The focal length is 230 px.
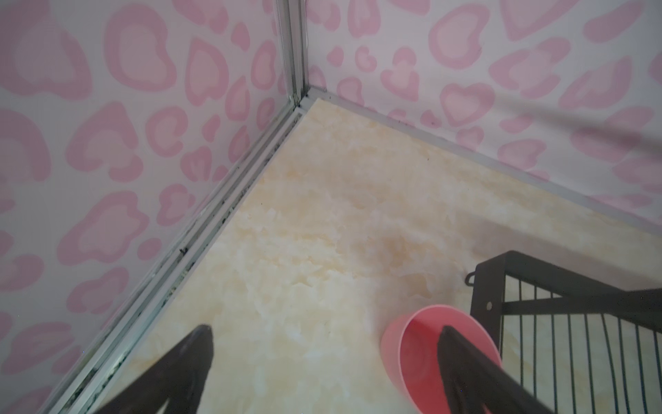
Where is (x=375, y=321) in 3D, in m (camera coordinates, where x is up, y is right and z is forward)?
(-0.129, 0.065, 0.280)

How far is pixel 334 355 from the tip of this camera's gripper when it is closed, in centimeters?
20.4

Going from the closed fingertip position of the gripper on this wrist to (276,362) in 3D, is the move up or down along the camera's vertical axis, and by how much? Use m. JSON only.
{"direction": "down", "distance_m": 0.114}

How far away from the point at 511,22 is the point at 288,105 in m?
0.351

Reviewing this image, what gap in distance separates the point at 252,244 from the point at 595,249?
47.2cm

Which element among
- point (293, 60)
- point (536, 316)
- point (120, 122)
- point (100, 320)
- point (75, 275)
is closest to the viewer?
point (120, 122)

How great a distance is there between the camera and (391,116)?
438 millimetres

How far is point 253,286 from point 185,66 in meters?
0.260

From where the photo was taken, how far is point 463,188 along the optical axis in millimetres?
357

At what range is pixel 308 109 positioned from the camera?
443mm

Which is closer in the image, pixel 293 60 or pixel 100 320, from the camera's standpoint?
pixel 100 320

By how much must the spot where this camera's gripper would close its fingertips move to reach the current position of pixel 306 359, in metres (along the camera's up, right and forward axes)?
(-0.111, -0.017, 0.170)

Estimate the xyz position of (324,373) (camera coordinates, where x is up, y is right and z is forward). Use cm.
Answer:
(-17.4, 0.3, 25.9)

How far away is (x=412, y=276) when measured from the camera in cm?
30.2

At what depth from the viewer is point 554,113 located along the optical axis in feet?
1.022

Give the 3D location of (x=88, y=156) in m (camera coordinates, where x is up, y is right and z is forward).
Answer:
(0.046, -0.226, 0.224)

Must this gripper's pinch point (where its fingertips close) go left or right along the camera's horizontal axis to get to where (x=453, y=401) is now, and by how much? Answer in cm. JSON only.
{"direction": "right", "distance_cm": 4.8}

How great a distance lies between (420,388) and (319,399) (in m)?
0.109

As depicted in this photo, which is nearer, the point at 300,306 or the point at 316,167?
the point at 300,306

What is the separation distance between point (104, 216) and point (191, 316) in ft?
0.476

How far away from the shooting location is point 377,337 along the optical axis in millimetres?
273

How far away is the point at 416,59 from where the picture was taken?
0.343 m

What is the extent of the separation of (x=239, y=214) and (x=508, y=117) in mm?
418

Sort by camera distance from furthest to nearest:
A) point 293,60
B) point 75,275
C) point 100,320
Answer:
point 293,60
point 100,320
point 75,275

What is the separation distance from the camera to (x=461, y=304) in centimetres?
28.8

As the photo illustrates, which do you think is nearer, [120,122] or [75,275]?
[120,122]

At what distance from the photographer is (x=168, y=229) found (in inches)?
13.75
